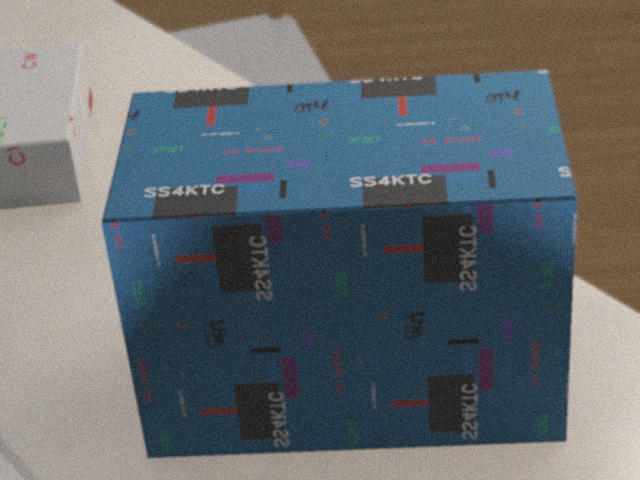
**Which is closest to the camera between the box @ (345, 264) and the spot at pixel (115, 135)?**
box @ (345, 264)

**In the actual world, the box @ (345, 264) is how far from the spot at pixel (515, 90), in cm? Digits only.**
7.4

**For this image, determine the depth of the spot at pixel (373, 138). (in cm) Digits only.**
38.1

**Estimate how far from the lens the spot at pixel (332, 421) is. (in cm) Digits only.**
39.8

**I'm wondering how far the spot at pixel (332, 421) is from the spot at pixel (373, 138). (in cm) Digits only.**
8.0

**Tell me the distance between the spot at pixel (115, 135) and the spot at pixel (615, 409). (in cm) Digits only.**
23.6

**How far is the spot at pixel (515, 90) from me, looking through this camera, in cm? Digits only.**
39.6

